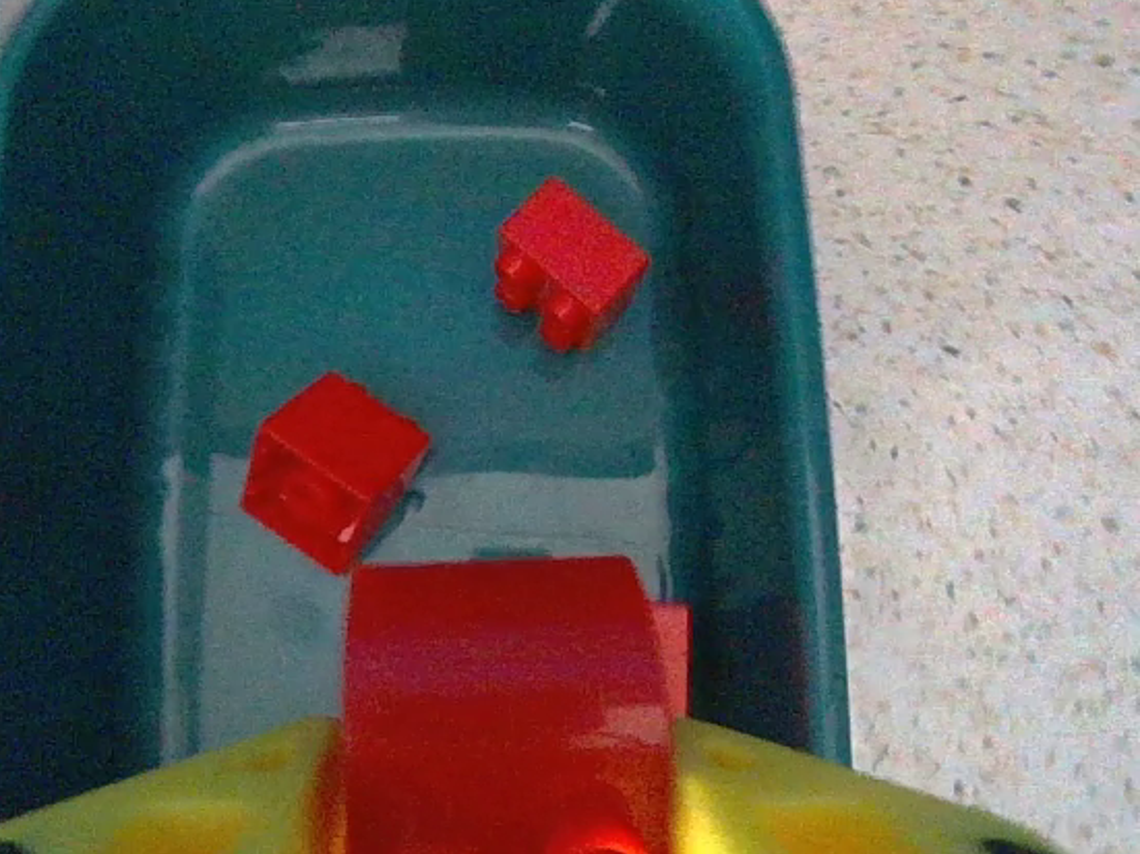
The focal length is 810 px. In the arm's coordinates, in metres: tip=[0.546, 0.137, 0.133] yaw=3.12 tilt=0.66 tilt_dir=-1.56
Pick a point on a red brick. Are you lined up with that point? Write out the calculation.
Red brick: at (510, 739)
Where the gripper would land, going straight down: (493, 757)
Gap right in the image ≈ 0.002 m
Gap up in the image ≈ 0.004 m
Image right, in the arm's axes = (cos(yaw), sin(yaw)) = (cos(3.12), sin(3.12)) = (-1.000, 0.022)
Image up, in the arm's axes = (-sin(yaw), cos(yaw)) = (-0.022, -1.000)
Move = gap right × image right + gap up × image up = 0.002 × (-1.000, 0.022) + 0.004 × (-0.022, -1.000) = (-0.002, -0.004) m
Goal = tip + move = (0.546, 0.137) + (-0.002, -0.004) = (0.544, 0.133) m
Length of the move = √((-0.002)² + (-0.004)²) = 0.004 m
Lined up (within 0.02 m)? 0.004 < 0.02, so yes
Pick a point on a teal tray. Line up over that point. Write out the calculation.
Teal tray: at (772, 263)
Where the gripper would land, going straight down: (493, 757)
Gap right in the image ≈ 0.054 m
Gap up in the image ≈ 0.083 m
Image right, in the arm's axes = (cos(yaw), sin(yaw)) = (cos(3.12), sin(3.12)) = (-1.000, 0.022)
Image up, in the arm's axes = (-sin(yaw), cos(yaw)) = (-0.022, -1.000)
Move = gap right × image right + gap up × image up = 0.054 × (-1.000, 0.022) + 0.083 × (-0.022, -1.000) = (-0.056, -0.082) m
Goal = tip + move = (0.546, 0.137) + (-0.056, -0.082) = (0.490, 0.055) m
Length of the move = √((-0.056)² + (-0.082)²) = 0.099 m
Lined up before moving (within 0.02 m)? 0.099 ≥ 0.02, so no
